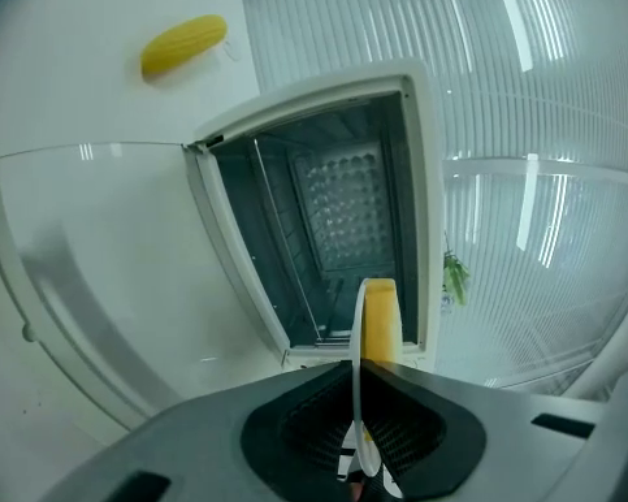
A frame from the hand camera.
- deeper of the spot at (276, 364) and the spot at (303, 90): spot at (276, 364)
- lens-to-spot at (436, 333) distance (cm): 22.8
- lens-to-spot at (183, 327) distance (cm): 19.0
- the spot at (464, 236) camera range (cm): 41.6
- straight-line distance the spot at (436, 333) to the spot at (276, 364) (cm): 28.0
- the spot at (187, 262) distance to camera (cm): 21.7
